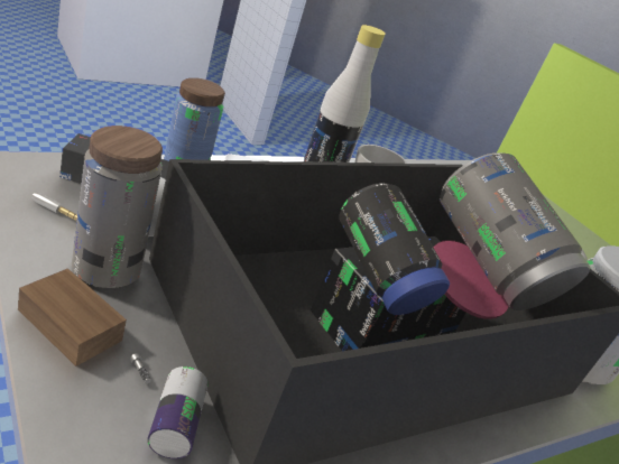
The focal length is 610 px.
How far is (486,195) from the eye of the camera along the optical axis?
59.5 centimetres

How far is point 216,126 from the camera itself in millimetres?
757

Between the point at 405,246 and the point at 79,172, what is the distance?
0.396 m

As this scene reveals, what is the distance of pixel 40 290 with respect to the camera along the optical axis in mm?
508

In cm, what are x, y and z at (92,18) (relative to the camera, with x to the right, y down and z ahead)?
(-89.1, -87.9, 244.6)

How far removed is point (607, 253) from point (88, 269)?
0.520m

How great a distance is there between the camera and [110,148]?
0.500 m

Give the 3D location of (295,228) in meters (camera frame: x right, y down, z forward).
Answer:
(-0.016, -0.004, 0.692)

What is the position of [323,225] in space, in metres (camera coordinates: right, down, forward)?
(0.016, -0.007, 0.712)

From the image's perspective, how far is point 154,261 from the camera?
613 mm

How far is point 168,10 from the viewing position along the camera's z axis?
101.61 inches

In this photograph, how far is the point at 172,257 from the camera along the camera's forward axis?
569 mm

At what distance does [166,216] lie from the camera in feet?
1.895

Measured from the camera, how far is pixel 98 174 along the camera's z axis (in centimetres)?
50.2

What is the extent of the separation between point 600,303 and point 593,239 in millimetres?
420

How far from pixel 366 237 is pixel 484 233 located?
0.131 m
